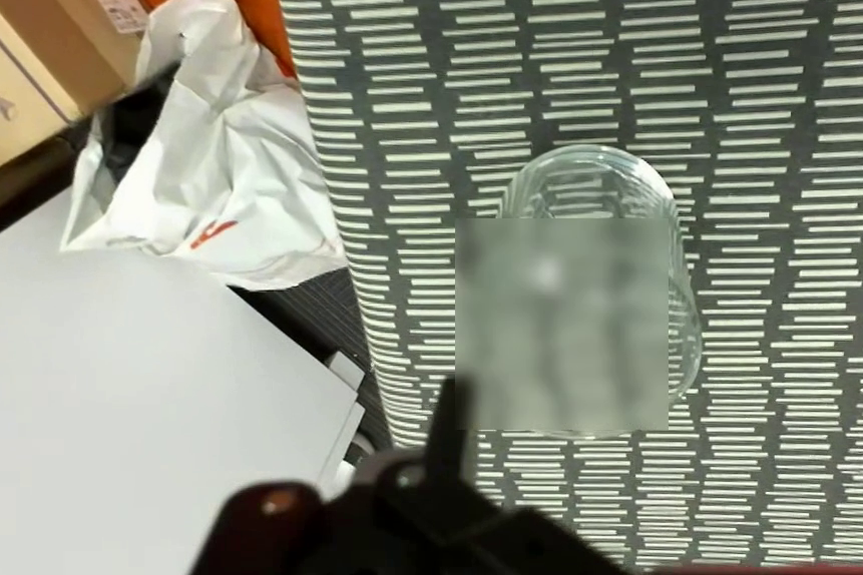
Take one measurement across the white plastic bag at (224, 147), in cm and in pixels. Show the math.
Real size: about 26.4 cm
Opposite edges: (200, 265), (249, 31)
Apparent size = sqrt((249 - 200)^2 + (265 - 31)^2) = 239 px
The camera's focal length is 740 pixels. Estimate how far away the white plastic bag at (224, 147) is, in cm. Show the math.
Depth = focal length * real size / apparent size = 740 * 26.4 / 239 = 81.7 cm
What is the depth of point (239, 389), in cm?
91.4
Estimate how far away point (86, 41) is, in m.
0.735
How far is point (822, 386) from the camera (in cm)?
34.9
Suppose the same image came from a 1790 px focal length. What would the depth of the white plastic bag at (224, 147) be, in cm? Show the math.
Depth = focal length * real size / apparent size = 1790 * 26.4 / 239 = 197.7 cm
